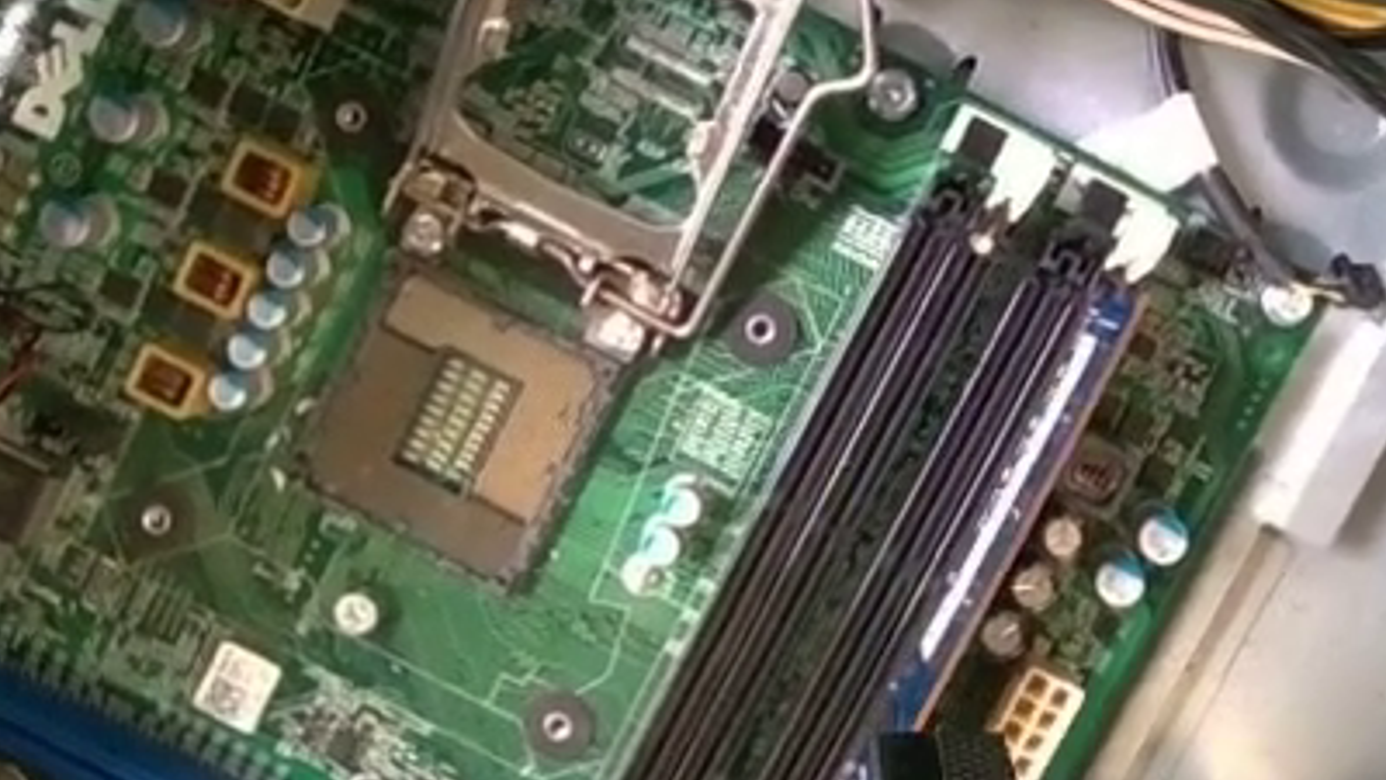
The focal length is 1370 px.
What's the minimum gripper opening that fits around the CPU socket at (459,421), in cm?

4 centimeters

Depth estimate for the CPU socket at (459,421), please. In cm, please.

23 centimeters

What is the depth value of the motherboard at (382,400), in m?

0.22 meters

